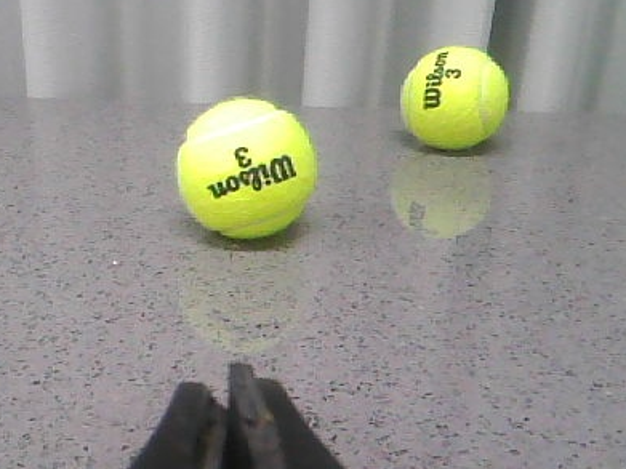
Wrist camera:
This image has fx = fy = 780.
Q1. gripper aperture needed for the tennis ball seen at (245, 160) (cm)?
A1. About 6.7 cm

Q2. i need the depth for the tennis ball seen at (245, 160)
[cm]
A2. About 35.9 cm

